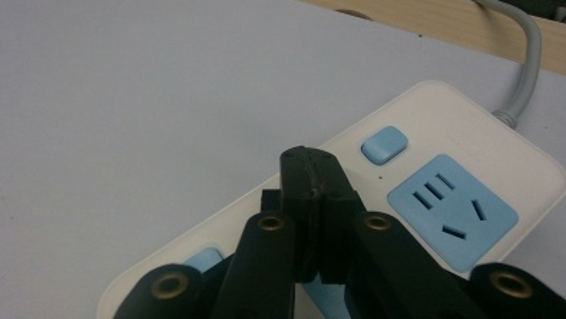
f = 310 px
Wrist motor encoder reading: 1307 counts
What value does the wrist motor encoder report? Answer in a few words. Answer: 1307 counts
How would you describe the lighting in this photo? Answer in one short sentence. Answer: The lighting is rather dim, and the gripper looks very dark.
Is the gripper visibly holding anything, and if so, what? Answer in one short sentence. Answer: No object can be seen held in the gripper's fingers.
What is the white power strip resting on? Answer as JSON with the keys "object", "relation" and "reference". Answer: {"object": "white power strip", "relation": "on", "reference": "light grey surface"}
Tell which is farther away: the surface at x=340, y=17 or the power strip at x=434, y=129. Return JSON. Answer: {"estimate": "surface at x=340, y=17"}
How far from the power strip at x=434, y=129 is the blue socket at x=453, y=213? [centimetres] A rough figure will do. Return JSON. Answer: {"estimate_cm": 4}
